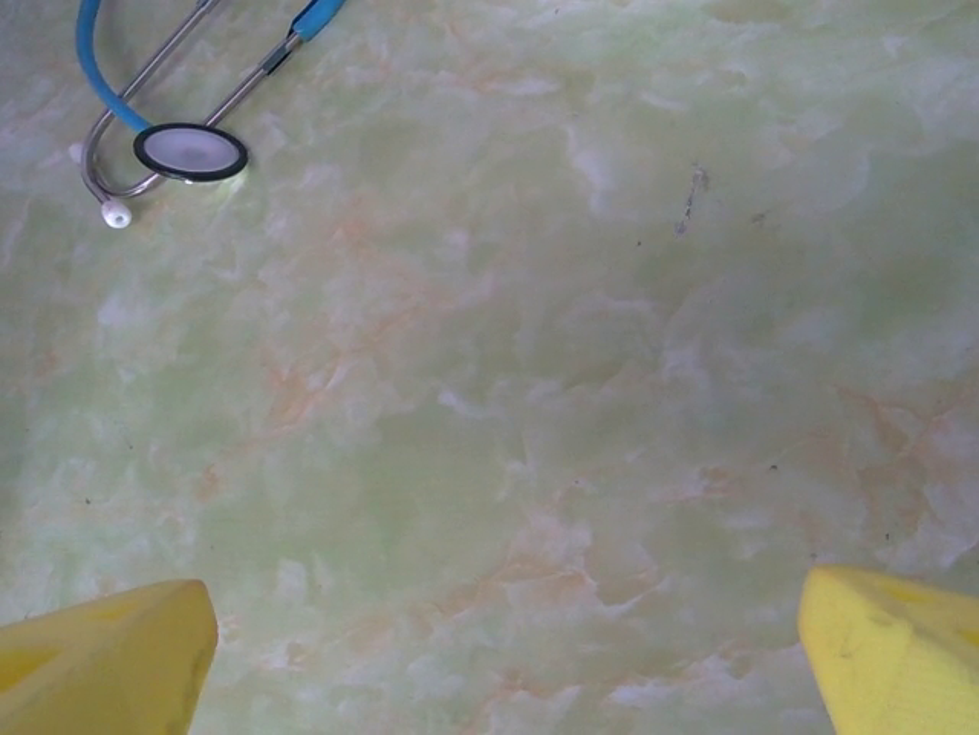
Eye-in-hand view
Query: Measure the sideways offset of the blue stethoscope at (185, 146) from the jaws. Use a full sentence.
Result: The left-right offset of the blue stethoscope at (185, 146) with respect to the end effector is 14.1cm left.
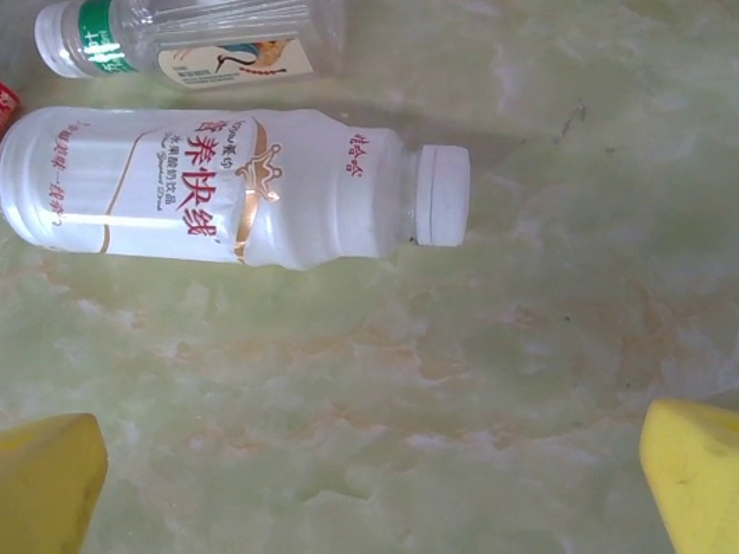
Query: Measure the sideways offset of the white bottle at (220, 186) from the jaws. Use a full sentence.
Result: The left-right offset of the white bottle at (220, 186) with respect to the end effector is 5.5cm left.
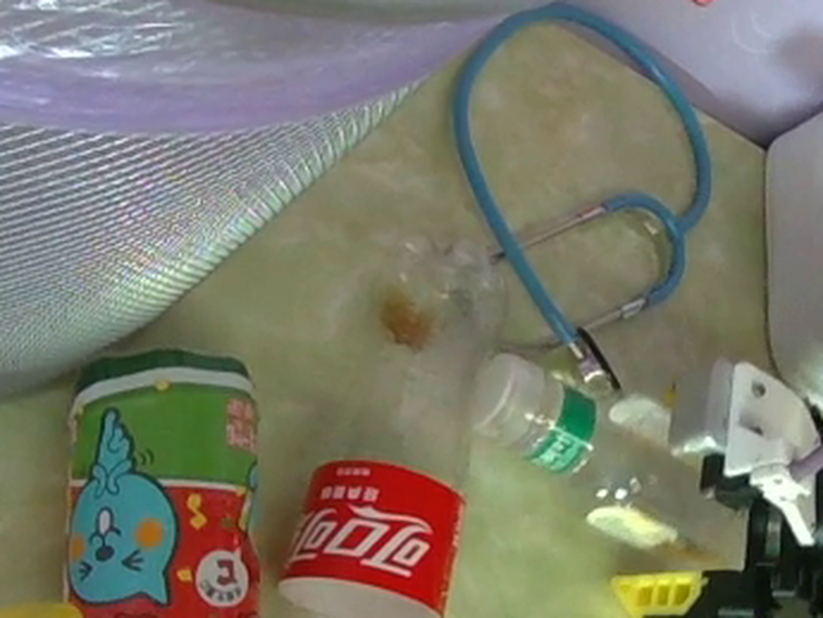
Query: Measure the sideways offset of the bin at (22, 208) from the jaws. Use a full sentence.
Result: The left-right offset of the bin at (22, 208) with respect to the end effector is 11.0cm left.
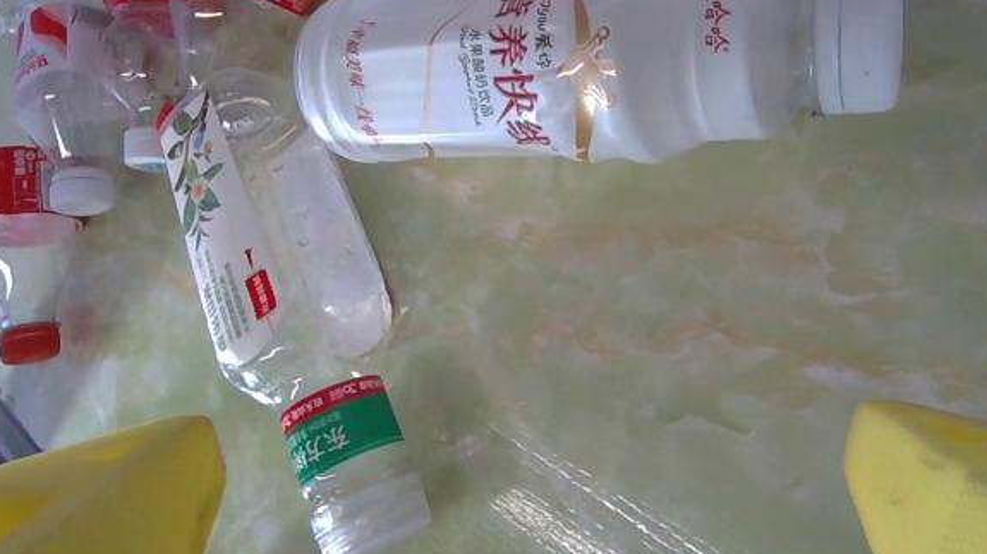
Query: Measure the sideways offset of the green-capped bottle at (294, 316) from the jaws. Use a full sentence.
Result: The left-right offset of the green-capped bottle at (294, 316) with respect to the end effector is 8.7cm left.
